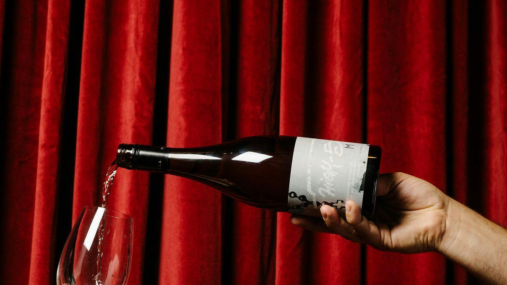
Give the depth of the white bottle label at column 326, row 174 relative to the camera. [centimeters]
I'd estimate 74.9 cm.
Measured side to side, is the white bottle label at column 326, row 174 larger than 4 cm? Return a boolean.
true
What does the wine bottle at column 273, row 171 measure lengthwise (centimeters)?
About 30.4 cm.
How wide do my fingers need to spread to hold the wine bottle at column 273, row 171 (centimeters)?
My estimate is 8.5 cm.
